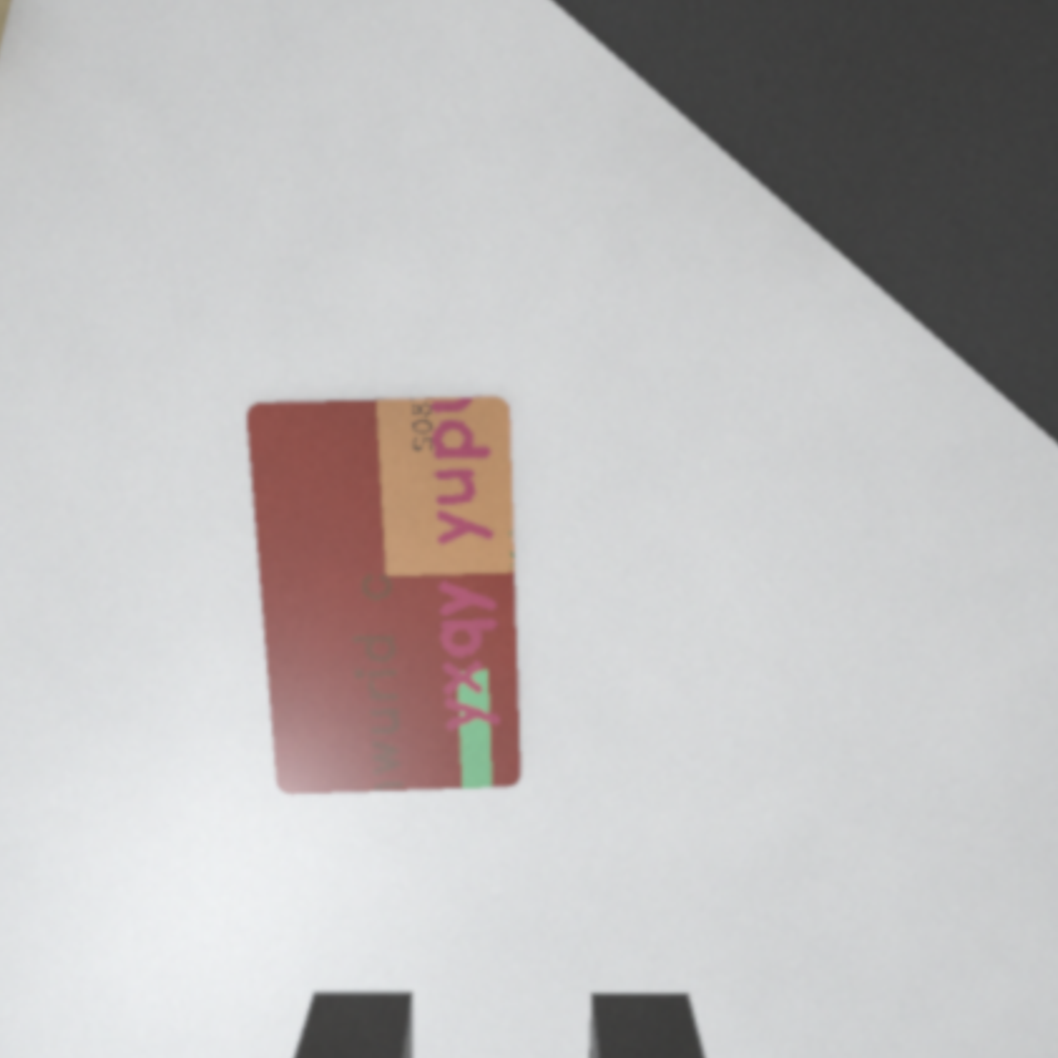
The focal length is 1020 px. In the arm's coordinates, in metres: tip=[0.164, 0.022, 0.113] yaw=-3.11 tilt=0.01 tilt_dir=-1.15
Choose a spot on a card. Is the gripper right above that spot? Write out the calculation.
Card: at (388, 591)
Where the gripper would land: (510, 654)
Error right in the picture ≈ -0.027 m
Error up in the picture ≈ 0.013 m
Picture right, in the arm's axes = (cos(yaw), sin(yaw)) = (cos(-3.11), sin(-3.11)) = (-1.000, -0.032)
Picture up, in the arm's axes = (-sin(yaw), cos(yaw)) = (0.032, -1.000)
Move = error right × picture right + error up × picture up = -0.027 × (-1.000, -0.032) + 0.013 × (0.032, -1.000) = (0.027, -0.012) m
Target = tip + move = (0.164, 0.022) + (0.027, -0.012) = (0.191, 0.010) m
Distance to move = √(0.027² + (-0.012)²) = 0.030 m
Lined up (within 0.02 m)? 0.030 ≥ 0.02, so no
